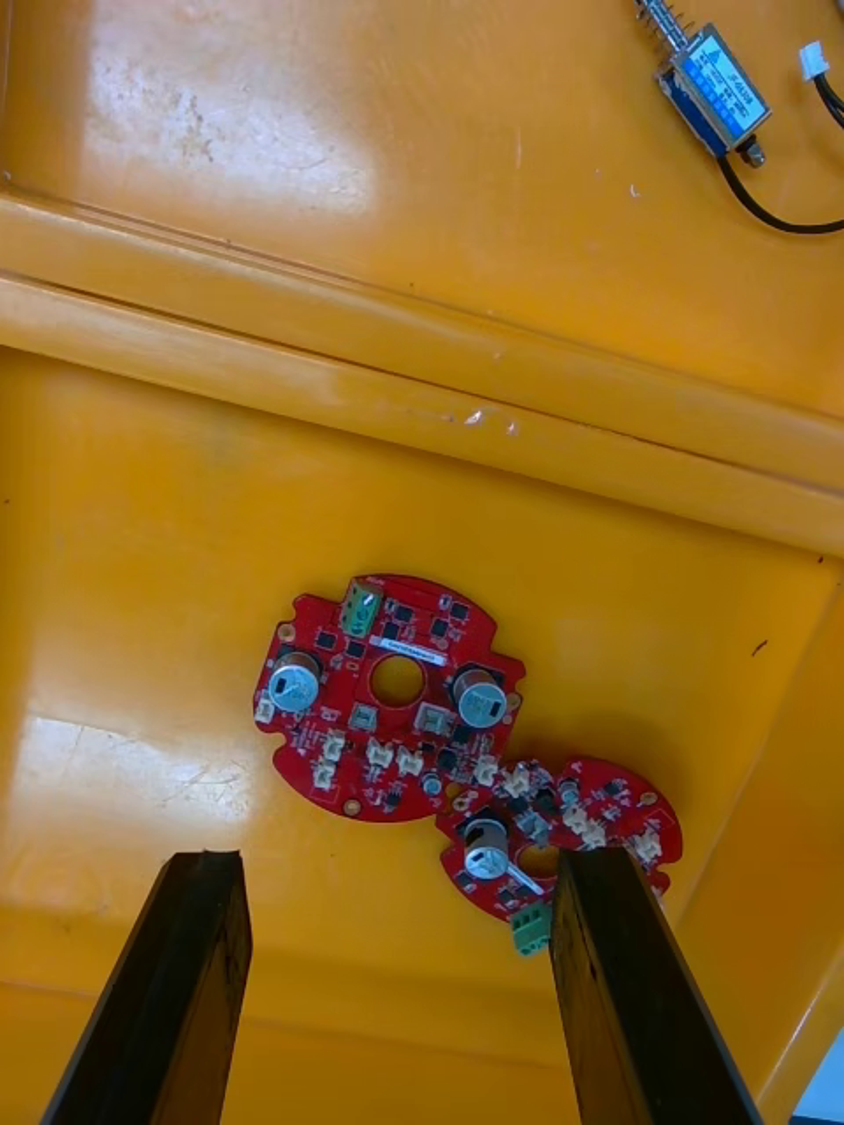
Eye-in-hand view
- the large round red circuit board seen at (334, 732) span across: 3.6 inches.
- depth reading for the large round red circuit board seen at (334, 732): 9.6 inches.
